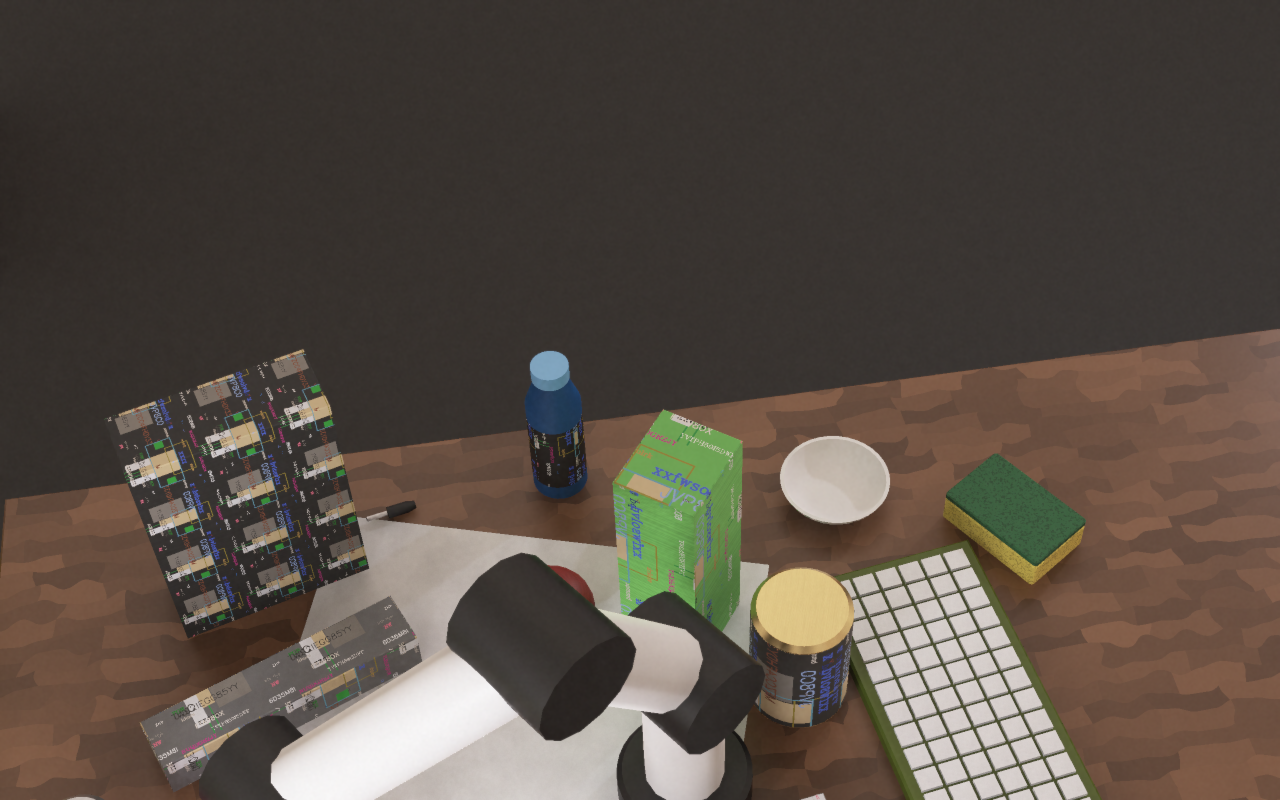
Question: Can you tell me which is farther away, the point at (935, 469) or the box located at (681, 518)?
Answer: the point at (935, 469)

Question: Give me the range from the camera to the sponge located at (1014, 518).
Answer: 1.49 m

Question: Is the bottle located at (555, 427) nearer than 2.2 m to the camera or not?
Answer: yes

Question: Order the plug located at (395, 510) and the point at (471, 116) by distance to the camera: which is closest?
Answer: the plug located at (395, 510)

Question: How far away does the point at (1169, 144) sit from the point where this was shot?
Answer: 2.81 m

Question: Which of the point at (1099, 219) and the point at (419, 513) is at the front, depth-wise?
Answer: the point at (419, 513)

